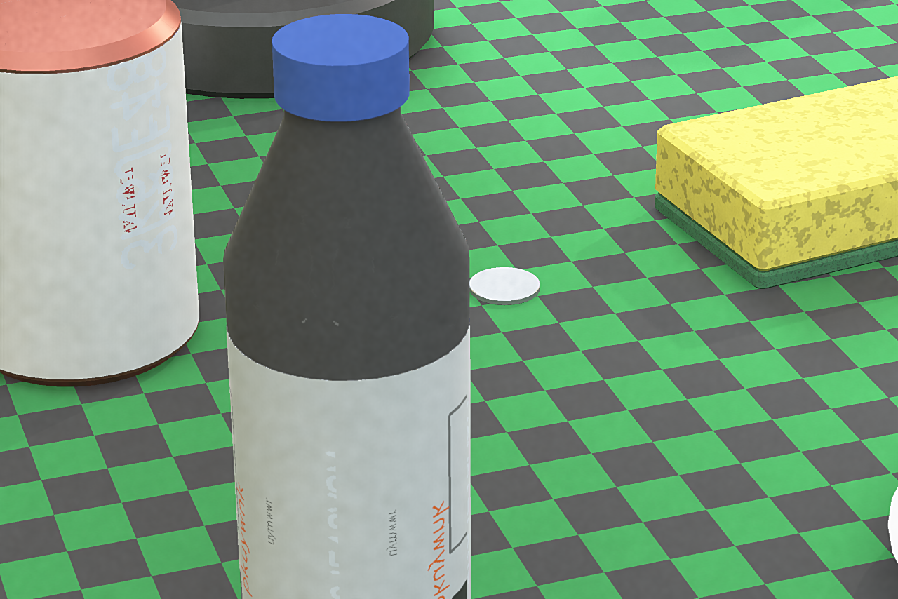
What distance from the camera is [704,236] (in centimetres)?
83.4

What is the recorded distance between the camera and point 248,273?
0.553 meters

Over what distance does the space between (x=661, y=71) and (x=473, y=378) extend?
9.91 inches

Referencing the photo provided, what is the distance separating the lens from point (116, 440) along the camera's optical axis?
0.730 metres

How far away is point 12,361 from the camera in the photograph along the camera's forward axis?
0.753m

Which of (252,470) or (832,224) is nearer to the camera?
(252,470)

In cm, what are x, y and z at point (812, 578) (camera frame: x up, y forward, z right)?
(-7.5, 66.5, 9.7)

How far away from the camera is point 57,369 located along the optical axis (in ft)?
2.461

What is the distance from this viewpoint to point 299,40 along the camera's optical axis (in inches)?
21.40

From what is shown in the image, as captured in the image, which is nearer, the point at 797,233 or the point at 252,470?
the point at 252,470

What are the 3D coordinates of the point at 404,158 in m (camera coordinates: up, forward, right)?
(0.031, 0.549, -0.010)

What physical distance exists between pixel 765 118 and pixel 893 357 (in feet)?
0.393

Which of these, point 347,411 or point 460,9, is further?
point 460,9

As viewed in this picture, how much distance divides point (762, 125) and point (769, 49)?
14.9 centimetres

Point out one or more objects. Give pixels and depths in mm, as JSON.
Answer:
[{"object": "coin", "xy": [504, 286], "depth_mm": 809}]

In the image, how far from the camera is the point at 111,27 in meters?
0.722

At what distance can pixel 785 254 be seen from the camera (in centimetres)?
80.7

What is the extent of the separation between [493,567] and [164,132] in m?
0.168
